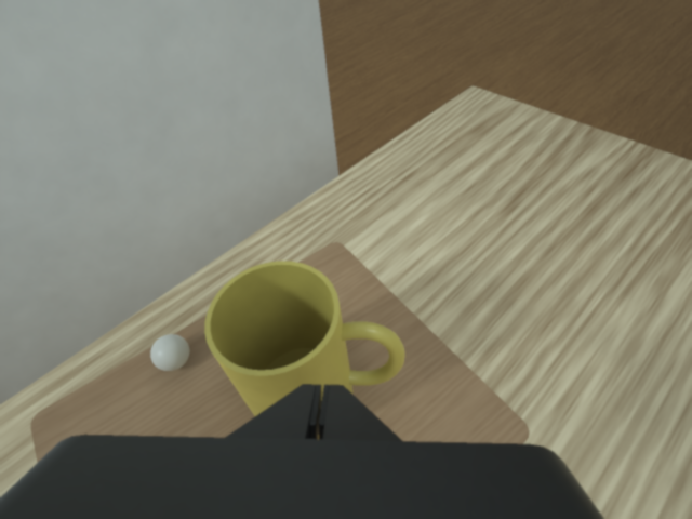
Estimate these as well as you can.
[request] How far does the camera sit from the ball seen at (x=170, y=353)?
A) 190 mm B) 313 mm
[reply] B)
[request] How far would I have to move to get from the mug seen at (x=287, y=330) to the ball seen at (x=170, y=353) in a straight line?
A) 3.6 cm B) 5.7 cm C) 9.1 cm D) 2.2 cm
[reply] C)
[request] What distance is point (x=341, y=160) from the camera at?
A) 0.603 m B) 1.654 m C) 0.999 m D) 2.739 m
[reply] B)
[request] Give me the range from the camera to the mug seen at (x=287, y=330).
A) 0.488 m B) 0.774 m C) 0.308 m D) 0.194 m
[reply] C)
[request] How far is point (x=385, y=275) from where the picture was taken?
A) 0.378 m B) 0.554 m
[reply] A)
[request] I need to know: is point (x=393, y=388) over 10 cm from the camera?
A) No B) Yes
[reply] B)
